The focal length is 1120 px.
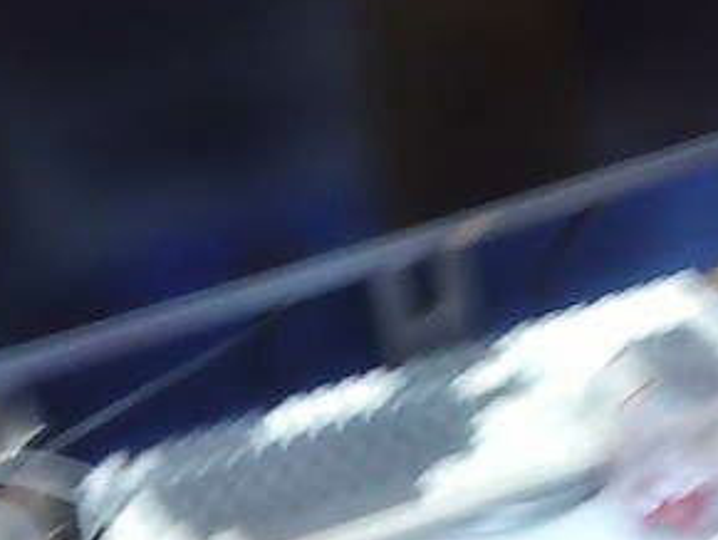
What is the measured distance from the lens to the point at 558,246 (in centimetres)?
82.5

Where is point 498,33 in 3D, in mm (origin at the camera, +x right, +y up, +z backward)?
(73, 123, -613)

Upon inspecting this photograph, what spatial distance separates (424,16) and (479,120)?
6.6cm

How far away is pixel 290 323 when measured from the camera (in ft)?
2.524

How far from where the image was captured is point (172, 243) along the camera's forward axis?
58.8 centimetres

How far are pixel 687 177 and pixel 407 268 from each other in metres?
0.238

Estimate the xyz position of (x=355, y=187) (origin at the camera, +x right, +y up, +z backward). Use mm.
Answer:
(-2, 44, -614)

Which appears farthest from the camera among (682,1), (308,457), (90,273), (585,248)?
(585,248)

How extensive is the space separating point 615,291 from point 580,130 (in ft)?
0.780

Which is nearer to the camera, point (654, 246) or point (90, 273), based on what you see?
point (90, 273)

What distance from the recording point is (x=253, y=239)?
0.603 metres

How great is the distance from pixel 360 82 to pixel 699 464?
27.0 cm

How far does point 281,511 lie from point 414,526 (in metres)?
0.079

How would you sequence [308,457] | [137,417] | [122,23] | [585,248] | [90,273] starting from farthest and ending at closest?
[585,248]
[137,417]
[308,457]
[90,273]
[122,23]

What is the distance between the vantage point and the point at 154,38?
0.549 m

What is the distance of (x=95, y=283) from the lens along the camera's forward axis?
581 mm

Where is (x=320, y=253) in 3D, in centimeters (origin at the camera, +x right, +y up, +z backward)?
(-2.1, 0.9, -62.0)

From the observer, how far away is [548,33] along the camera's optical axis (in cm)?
62.3

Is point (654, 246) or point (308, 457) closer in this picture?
point (308, 457)

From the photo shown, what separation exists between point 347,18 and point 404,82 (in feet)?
0.153

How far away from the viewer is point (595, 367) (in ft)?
2.373

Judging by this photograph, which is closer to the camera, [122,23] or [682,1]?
[122,23]

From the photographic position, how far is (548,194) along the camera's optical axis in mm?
658
